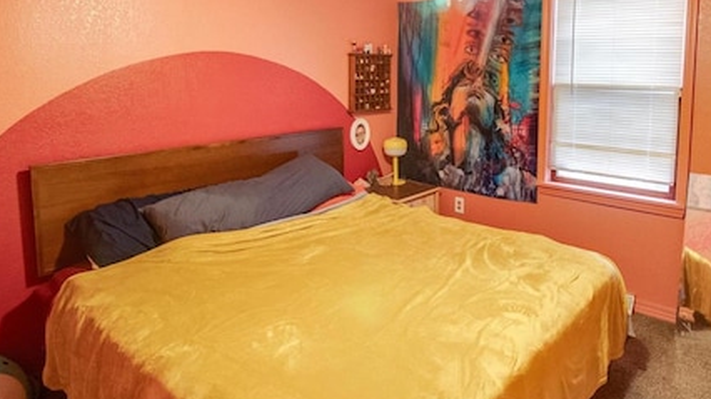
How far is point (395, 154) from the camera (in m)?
3.971
